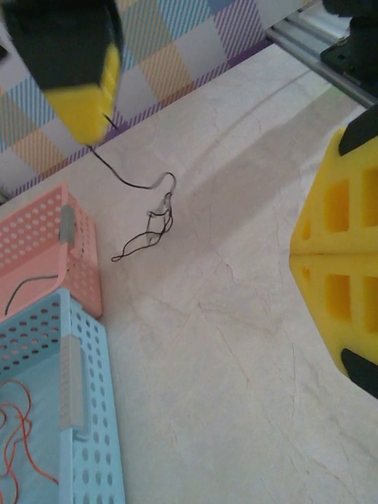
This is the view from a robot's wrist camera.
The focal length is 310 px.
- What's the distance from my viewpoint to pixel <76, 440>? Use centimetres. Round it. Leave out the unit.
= 23
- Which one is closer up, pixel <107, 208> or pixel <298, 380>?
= pixel <298, 380>
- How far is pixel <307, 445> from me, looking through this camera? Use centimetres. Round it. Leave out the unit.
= 22
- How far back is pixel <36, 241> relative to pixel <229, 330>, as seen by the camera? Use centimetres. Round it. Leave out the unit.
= 21
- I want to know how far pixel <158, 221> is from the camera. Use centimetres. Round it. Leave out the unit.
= 44
